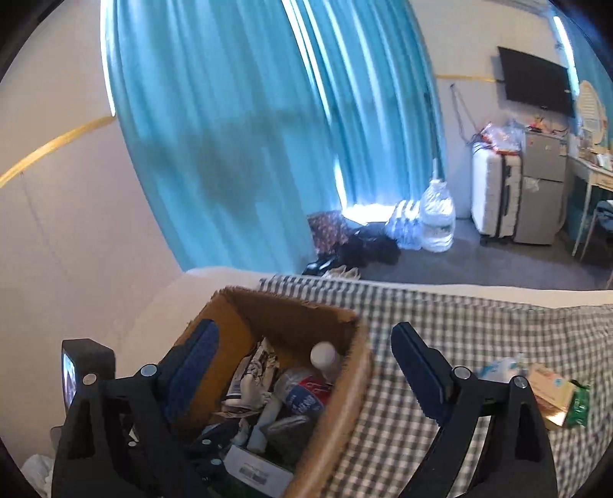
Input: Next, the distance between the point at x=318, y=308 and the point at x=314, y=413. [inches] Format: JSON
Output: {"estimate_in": 5.2}
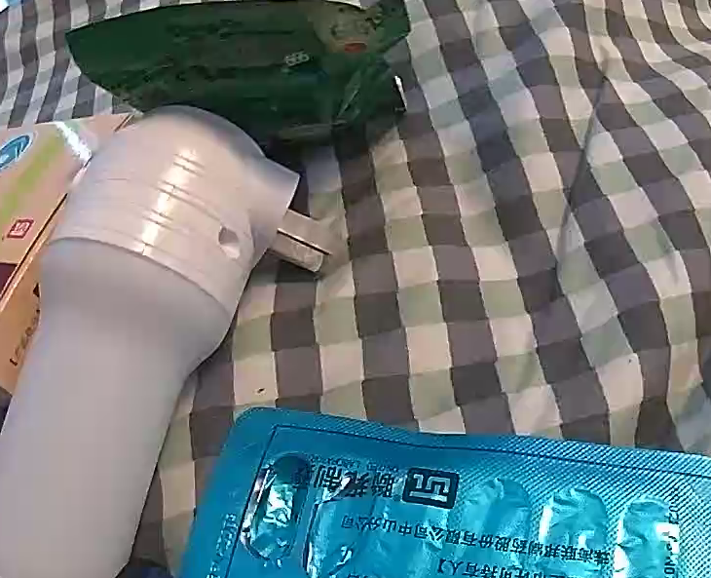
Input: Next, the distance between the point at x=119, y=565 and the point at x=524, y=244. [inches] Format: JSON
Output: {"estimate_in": 4.4}
